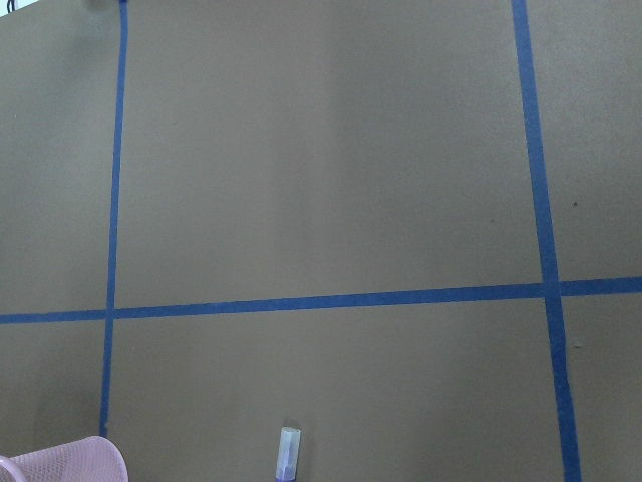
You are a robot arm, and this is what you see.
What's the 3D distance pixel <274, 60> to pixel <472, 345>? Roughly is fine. 0.30 m
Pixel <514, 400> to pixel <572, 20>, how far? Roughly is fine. 0.27 m
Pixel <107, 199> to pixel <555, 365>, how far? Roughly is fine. 0.44 m
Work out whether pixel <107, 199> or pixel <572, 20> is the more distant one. pixel <107, 199>
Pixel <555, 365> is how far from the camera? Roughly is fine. 0.31 m
